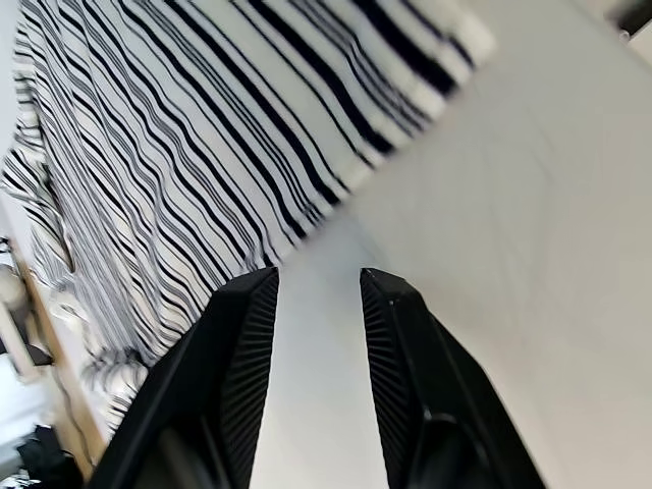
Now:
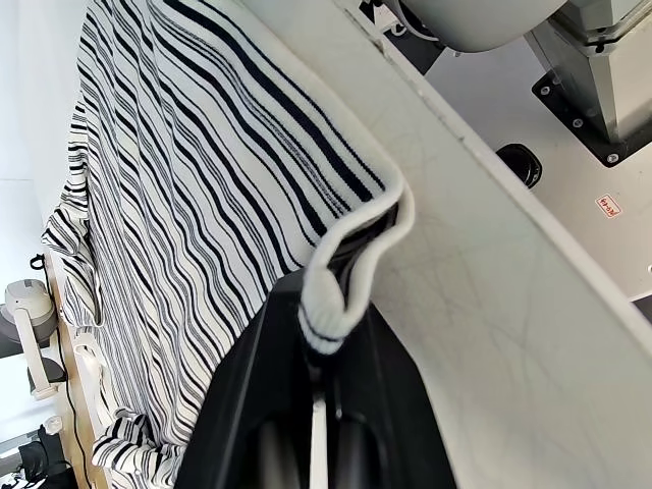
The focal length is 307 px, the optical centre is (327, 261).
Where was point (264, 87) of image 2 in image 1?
out of view
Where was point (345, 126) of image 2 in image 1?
out of view
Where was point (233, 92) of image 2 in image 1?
out of view
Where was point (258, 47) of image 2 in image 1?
out of view
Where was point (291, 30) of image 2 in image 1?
out of view
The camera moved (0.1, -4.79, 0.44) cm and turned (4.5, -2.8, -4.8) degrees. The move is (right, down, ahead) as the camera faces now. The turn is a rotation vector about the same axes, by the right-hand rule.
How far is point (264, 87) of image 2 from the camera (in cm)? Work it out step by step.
Same point in image 1: out of view, so can't triangulate
Depth by eye ≈ 10.0 cm
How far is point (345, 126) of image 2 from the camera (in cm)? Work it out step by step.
Same point in image 1: out of view, so can't triangulate
Depth by eye ≈ 8.7 cm
